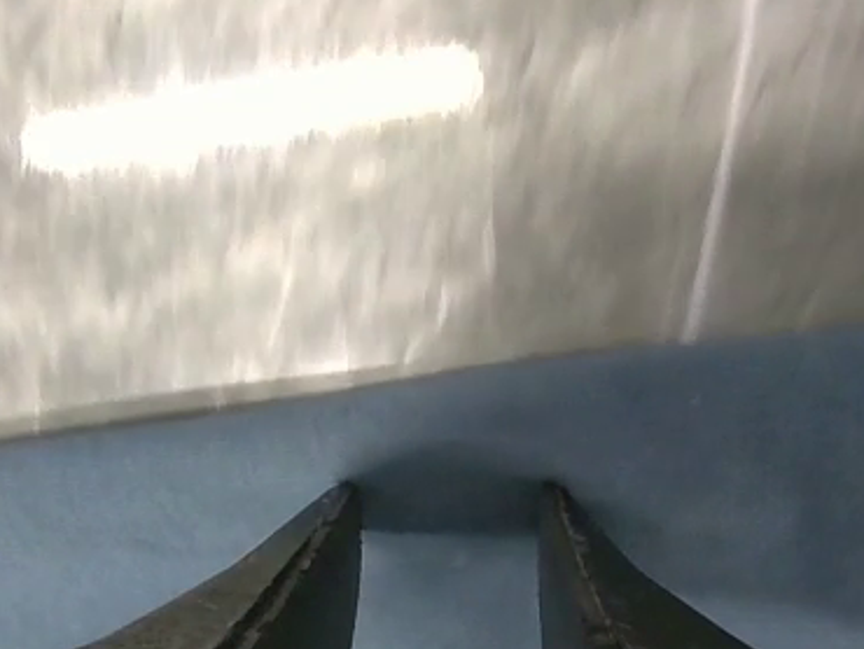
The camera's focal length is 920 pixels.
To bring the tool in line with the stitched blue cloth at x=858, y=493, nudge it right.
